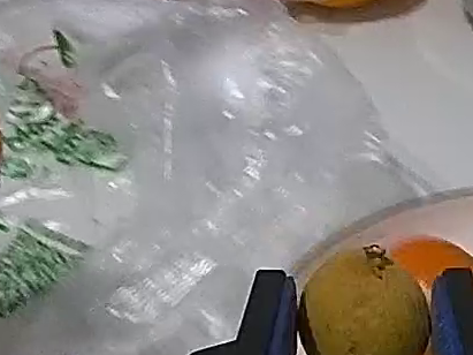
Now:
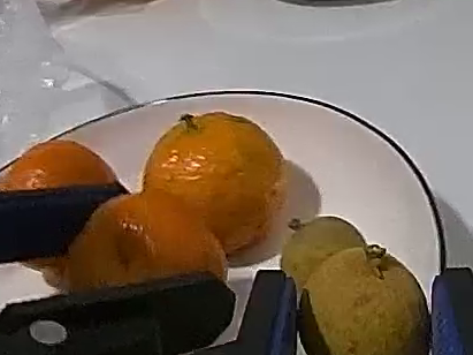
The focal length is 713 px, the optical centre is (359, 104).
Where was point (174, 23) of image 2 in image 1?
[394, 60]
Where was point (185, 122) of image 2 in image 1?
out of view
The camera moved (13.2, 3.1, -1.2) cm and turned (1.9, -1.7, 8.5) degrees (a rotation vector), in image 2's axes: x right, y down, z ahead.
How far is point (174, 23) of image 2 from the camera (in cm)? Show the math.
Same point in image 1: (394, 60)
Lens distortion: too large to triangulate
Depth by eye ≈ 39.1 cm
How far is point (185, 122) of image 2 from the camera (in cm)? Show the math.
Same point in image 1: out of view, so can't triangulate
Depth by eye ≈ 20.8 cm
